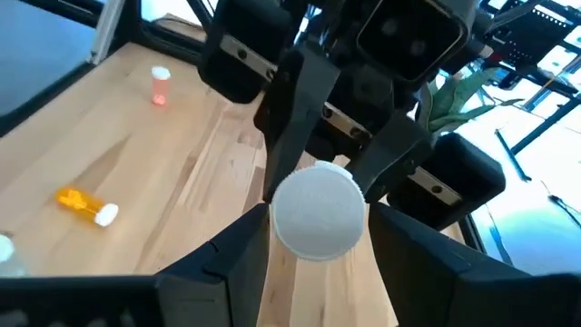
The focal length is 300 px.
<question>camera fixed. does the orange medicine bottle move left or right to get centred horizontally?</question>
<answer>right</answer>
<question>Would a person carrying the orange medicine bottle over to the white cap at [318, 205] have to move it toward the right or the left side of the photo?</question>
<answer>right</answer>
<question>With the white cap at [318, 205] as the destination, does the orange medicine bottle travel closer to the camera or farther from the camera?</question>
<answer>closer</answer>
